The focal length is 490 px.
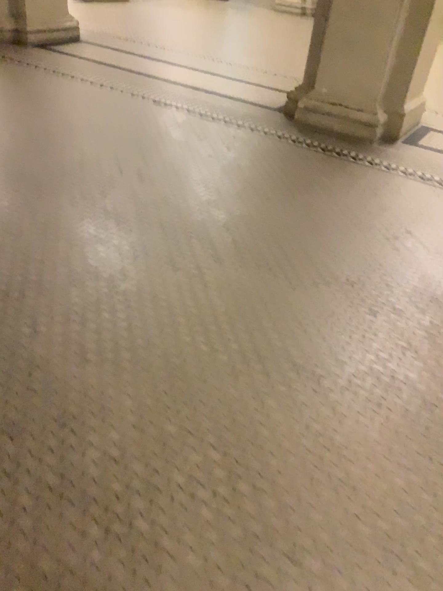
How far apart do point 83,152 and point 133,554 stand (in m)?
2.64

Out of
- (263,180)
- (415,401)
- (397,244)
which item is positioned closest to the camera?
(415,401)

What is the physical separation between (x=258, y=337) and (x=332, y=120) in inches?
111

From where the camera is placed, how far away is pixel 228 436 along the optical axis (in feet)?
4.79

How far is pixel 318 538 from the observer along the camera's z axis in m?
1.23

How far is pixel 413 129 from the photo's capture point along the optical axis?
4426mm

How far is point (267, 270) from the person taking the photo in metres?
2.25

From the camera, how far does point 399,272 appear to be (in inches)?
93.3

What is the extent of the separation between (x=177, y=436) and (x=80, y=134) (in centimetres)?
269

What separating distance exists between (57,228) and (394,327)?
160 cm

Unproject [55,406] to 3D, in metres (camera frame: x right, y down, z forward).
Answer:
(-0.50, 0.35, 1.48)

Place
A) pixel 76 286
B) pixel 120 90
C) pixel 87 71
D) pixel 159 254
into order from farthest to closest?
pixel 87 71, pixel 120 90, pixel 159 254, pixel 76 286

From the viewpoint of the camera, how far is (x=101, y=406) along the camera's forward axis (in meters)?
1.50

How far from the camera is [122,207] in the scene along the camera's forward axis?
8.56 ft

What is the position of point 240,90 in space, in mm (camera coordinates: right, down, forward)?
(196, -2019, 4980)

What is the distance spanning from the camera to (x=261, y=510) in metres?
1.28

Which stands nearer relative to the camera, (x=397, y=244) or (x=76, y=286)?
(x=76, y=286)

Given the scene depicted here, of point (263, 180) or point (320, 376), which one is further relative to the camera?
point (263, 180)

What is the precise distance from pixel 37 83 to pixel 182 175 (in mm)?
2279

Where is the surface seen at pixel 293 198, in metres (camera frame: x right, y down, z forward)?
(0.44, -0.55, 2.96)

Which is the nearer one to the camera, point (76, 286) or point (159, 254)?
point (76, 286)

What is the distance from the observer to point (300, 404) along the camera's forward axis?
5.23ft

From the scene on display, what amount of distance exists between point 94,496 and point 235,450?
0.41 meters
